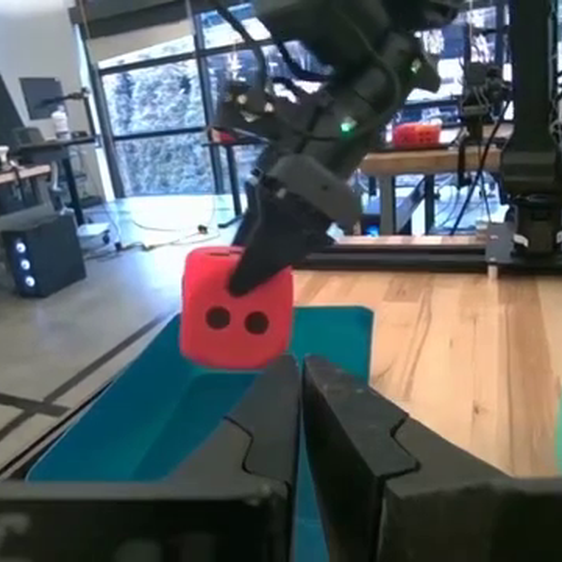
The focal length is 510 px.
Q: What is the up/down distance the TCP must travel in the tool frame to align with the tray at 145,430?
[1] 195mm up
[2] 195mm down
A: 2
Q: Does the tray at 145,430 appear on the left or right relative to the tool tip?
[1] right
[2] left
A: 2
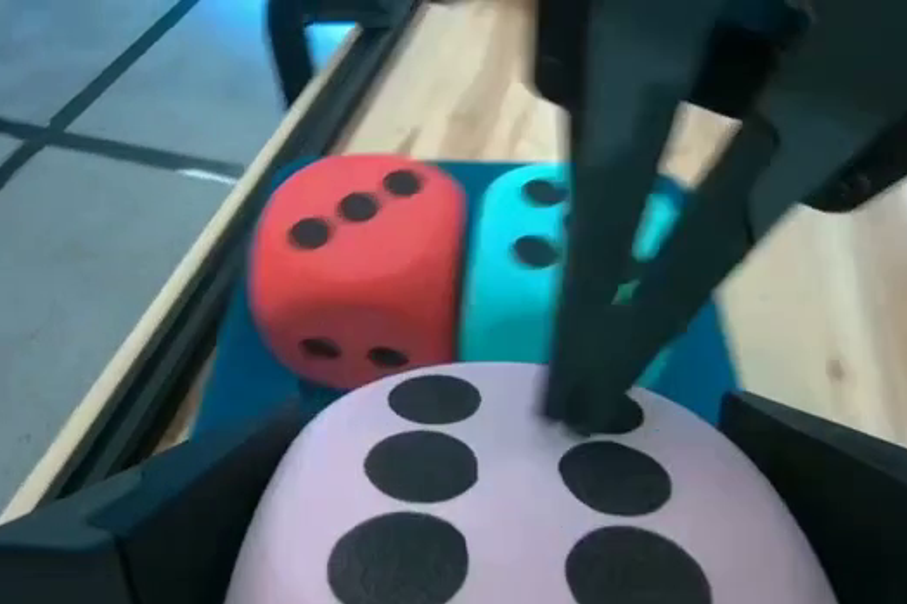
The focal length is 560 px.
Q: What is the up/down distance the TCP must travel in the tool frame to align with the turquoise die at 521,260? A rough figure will do.
A: 5mm up.
Q: Does the red die at 353,260 appear on the left or right relative to the tool tip?
[1] right
[2] left
A: 2
